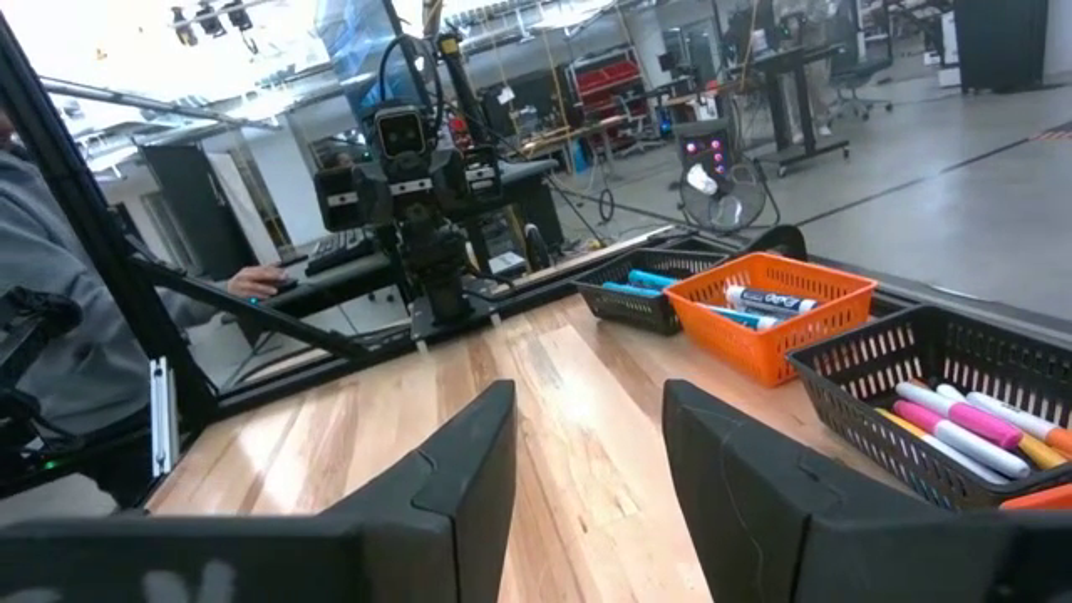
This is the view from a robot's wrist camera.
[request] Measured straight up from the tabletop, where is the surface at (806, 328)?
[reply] It's 1.8 inches up.
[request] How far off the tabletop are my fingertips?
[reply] I'd estimate 7.5 inches.
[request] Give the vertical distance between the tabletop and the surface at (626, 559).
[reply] It's 0.0 inches up.
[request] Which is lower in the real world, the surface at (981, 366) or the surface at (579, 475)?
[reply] The surface at (579, 475) is lower.
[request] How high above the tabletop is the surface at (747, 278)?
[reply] It's 1.5 inches up.
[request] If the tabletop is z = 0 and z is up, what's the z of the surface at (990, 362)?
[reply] Its height is 1.2 inches.
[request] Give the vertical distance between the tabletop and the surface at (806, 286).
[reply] Its height is 1.5 inches.
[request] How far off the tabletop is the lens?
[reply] It's 9.7 inches up.
